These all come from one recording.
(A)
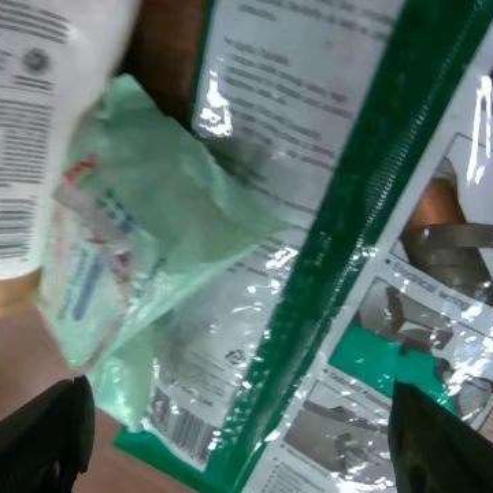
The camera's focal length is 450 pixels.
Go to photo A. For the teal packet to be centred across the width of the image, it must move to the right.
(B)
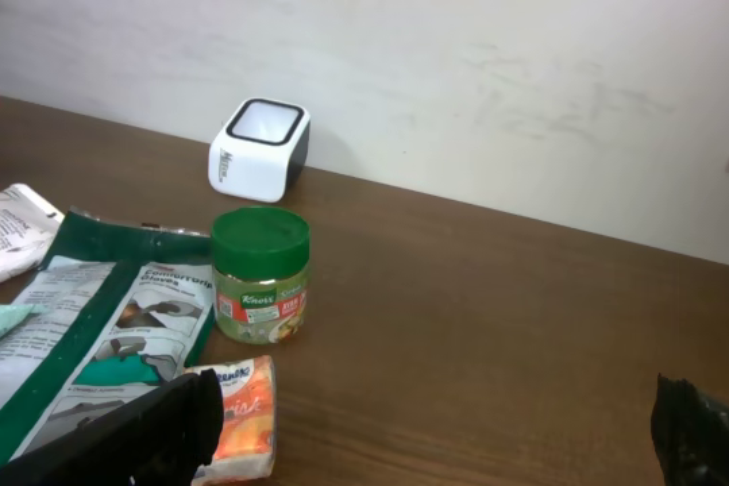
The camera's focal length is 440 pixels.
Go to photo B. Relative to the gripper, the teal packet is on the left.
